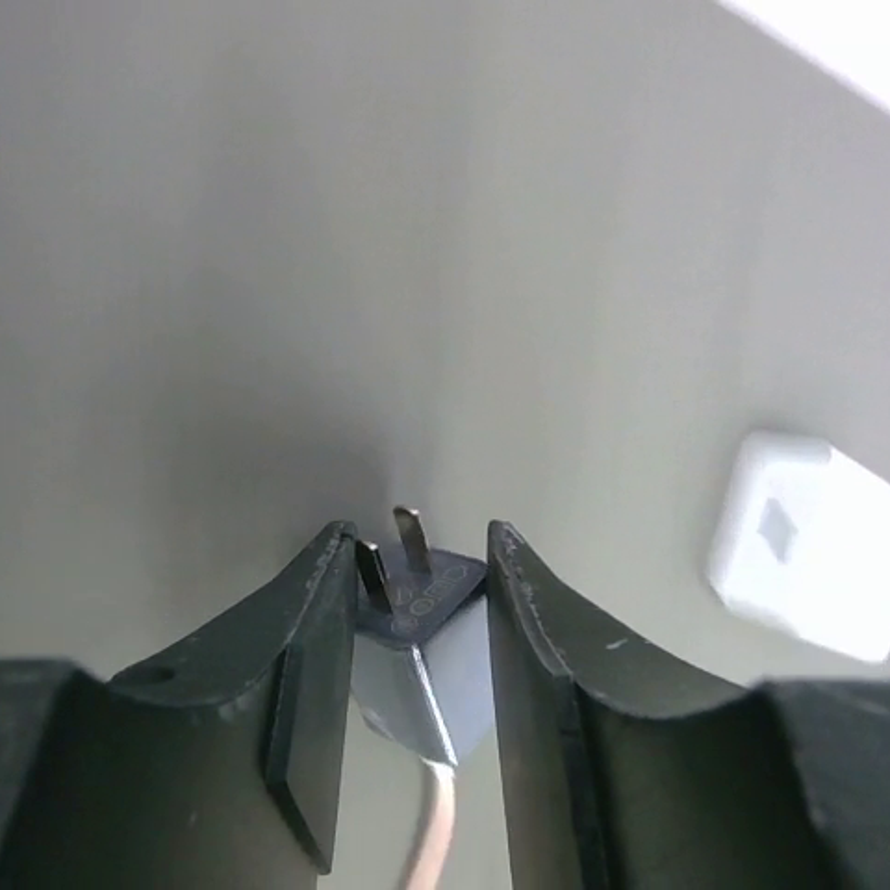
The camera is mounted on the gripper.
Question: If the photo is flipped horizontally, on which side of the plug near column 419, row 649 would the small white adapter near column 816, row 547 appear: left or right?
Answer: left

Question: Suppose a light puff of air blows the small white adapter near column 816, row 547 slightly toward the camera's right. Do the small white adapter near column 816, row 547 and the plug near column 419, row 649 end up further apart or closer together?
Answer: further apart

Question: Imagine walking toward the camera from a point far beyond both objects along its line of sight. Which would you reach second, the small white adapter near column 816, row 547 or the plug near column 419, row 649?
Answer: the plug

